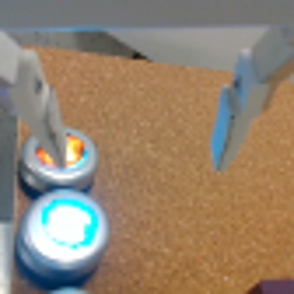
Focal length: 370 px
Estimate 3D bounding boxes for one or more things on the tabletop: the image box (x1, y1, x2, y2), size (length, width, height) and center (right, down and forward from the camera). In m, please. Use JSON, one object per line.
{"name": "round silver metal container", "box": [18, 126, 98, 192], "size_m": [0.065, 0.057, 0.039], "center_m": [-0.080, 0.020, 0.337]}

